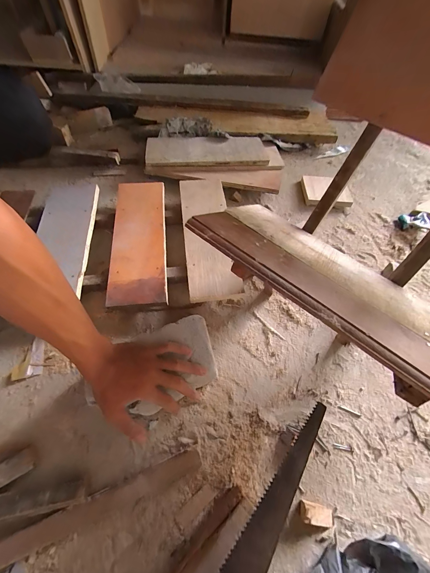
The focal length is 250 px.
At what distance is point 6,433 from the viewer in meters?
0.401

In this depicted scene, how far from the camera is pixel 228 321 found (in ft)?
1.689

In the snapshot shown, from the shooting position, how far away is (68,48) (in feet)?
2.725

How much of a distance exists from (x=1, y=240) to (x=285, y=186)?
704mm

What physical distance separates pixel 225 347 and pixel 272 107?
853 mm

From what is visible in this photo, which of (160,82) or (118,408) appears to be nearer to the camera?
(118,408)

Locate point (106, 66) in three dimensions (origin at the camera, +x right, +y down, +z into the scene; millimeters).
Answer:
(-413, -840, 949)

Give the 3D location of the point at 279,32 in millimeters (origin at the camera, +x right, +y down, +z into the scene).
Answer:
(267, -1049, 1024)

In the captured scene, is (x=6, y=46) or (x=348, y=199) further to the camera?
(x=6, y=46)

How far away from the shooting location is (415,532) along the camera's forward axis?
0.365 meters

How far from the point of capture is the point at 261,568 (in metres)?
0.284

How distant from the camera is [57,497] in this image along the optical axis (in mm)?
344

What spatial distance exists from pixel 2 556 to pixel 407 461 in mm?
604

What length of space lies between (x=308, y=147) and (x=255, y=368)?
750mm

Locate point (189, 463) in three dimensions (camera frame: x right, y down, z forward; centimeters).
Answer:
(-4.0, 27.5, 38.6)

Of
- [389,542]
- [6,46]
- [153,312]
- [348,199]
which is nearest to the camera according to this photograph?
[389,542]

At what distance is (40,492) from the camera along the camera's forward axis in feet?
1.140

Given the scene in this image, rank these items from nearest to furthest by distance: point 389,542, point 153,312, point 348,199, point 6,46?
point 389,542
point 153,312
point 348,199
point 6,46

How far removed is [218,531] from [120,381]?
0.237 m

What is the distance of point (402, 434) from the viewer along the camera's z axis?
1.402 feet

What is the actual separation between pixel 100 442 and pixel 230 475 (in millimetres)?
215

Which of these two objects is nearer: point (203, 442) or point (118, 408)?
point (118, 408)

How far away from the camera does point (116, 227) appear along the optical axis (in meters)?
0.584
